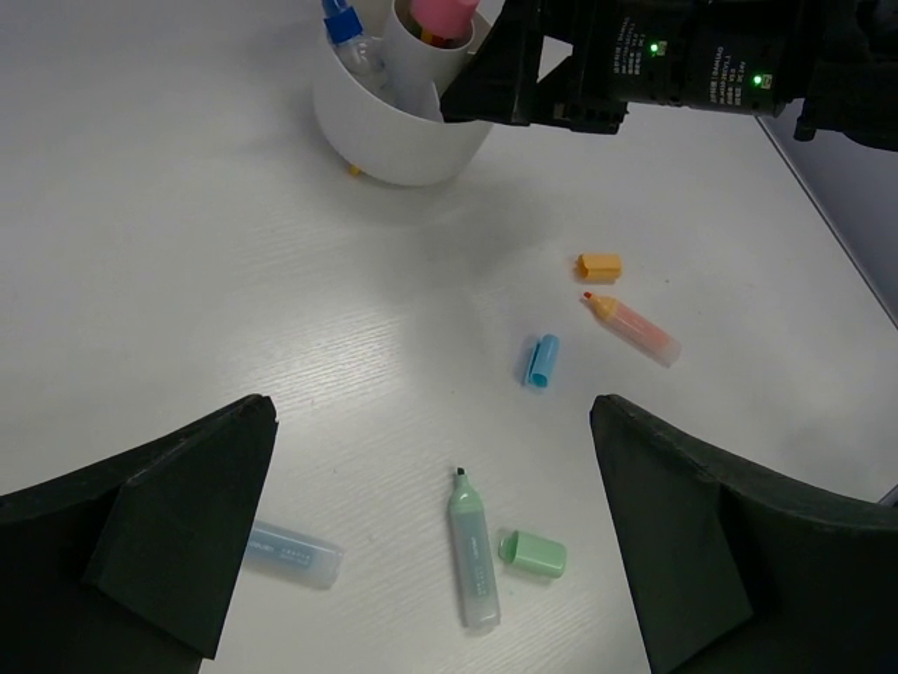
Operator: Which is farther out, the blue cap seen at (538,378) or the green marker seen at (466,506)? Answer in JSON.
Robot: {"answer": "blue cap"}
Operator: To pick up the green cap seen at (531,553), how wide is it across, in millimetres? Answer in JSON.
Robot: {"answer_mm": 24}
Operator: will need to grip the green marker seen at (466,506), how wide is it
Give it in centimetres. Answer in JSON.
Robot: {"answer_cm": 2.2}
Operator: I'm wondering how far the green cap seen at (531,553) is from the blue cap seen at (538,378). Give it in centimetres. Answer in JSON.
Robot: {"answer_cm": 13.1}
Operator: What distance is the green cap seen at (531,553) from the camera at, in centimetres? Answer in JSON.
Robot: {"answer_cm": 37.0}
